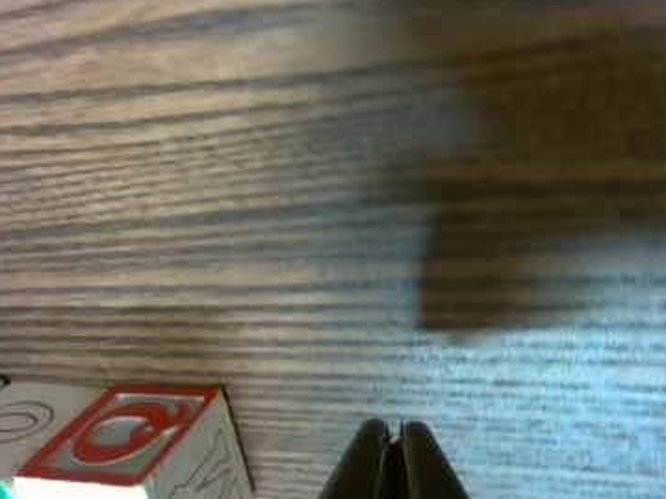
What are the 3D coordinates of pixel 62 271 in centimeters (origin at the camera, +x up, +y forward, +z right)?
(-0.5, 13.5, -5.7)

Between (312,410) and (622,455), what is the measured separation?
0.200ft

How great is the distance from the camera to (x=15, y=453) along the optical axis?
126mm

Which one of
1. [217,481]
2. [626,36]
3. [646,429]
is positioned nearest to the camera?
[626,36]

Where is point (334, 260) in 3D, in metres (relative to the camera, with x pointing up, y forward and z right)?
(-0.002, 0.111, 0.001)

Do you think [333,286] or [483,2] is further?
[333,286]

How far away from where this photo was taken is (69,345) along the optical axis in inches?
5.63

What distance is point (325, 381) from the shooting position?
12.3 centimetres

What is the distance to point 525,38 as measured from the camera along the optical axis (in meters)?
0.086

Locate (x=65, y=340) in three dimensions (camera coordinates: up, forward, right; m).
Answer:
(-0.020, 0.143, -0.060)

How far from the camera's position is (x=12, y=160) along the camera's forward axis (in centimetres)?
12.8

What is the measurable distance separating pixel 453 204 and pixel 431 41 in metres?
0.027

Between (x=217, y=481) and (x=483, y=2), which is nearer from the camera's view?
(x=483, y=2)

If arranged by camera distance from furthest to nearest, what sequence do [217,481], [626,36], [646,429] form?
[217,481] → [646,429] → [626,36]

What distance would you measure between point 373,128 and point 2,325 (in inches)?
4.07

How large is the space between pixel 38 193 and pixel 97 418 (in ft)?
0.157

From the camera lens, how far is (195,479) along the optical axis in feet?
0.398

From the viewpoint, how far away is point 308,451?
0.132 metres

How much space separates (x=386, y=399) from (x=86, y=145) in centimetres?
7.6

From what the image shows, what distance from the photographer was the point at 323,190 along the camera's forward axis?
107 mm

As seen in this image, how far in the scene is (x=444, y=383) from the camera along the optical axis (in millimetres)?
114

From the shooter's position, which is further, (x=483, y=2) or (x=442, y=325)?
(x=442, y=325)
